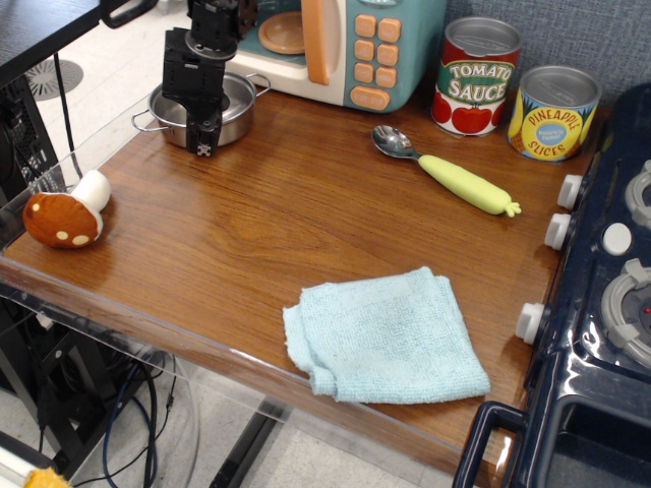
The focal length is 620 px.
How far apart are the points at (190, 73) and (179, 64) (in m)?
0.011
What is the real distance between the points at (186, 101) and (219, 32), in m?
0.065
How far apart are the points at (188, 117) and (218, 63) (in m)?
0.055
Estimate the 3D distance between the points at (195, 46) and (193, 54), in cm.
0.6
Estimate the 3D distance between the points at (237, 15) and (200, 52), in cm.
4.1
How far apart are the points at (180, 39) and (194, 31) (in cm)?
1.6
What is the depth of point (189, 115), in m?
0.511
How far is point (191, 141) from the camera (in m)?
0.530
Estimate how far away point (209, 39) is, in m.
0.468
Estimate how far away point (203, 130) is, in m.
0.483
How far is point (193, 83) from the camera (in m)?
0.492
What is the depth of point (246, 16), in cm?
46.7
